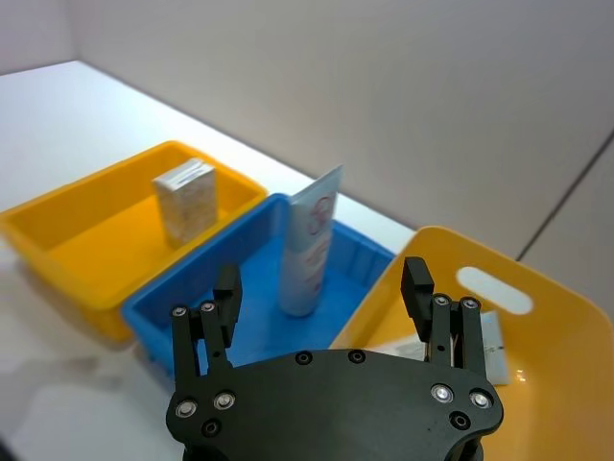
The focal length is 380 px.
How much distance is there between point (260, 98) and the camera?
1.956ft

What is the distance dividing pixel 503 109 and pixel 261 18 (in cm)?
34.1

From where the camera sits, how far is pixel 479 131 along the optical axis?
0.422 m

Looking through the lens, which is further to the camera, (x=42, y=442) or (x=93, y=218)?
(x=93, y=218)

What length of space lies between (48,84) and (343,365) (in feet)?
2.782

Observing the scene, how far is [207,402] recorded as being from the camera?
0.352 feet

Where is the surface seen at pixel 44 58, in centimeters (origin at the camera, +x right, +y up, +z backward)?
(-57.2, 37.0, -80.8)

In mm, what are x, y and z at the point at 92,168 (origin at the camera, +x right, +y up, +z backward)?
(-325, 91, -563)

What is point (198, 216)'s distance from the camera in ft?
1.448

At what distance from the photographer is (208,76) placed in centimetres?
63.8

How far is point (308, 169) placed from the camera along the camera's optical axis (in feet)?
2.001

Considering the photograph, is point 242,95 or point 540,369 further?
point 242,95

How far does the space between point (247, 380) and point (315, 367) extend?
0.068ft

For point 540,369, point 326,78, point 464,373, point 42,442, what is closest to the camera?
point 464,373

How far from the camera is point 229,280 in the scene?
0.161 metres

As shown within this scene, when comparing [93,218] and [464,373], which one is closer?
[464,373]

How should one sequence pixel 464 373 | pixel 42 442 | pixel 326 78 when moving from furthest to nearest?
pixel 326 78 → pixel 42 442 → pixel 464 373

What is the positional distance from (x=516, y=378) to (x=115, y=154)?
63.4cm

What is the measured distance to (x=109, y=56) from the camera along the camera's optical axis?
766mm

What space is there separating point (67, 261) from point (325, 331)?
0.310 metres

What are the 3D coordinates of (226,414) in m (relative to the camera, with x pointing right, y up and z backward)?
(-0.023, -0.051, -0.103)

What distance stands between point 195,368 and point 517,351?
0.400 meters

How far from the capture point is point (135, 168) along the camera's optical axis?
1.595 ft
